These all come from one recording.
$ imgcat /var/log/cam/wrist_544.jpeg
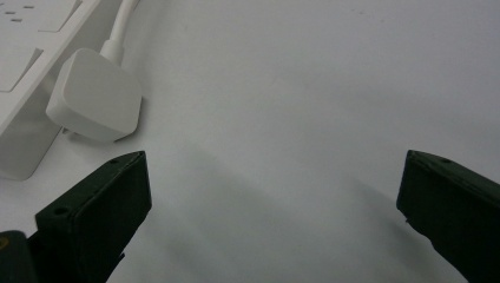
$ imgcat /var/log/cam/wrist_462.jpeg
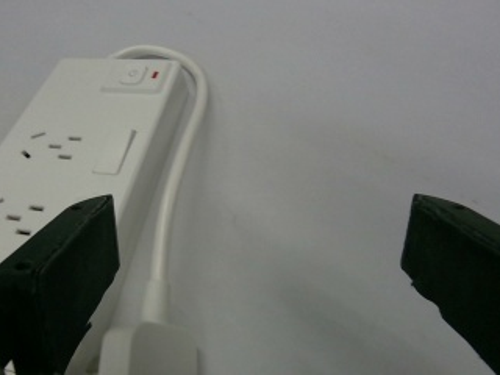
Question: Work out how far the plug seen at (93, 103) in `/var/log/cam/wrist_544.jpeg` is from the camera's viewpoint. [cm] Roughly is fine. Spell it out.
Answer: eleven centimetres

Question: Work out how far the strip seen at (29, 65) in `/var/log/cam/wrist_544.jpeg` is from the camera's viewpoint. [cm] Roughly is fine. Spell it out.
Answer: thirteen centimetres

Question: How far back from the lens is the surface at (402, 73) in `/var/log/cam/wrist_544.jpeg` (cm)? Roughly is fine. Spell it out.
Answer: fourteen centimetres

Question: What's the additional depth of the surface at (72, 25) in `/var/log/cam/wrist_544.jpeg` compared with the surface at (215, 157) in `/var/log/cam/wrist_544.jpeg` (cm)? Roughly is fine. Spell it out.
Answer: two centimetres

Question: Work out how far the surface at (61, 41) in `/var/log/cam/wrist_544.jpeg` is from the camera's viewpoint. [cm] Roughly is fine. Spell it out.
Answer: fourteen centimetres

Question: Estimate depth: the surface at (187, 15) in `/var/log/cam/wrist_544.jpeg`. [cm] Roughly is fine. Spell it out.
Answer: eighteen centimetres

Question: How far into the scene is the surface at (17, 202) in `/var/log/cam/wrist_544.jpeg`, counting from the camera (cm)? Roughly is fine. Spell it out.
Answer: twelve centimetres

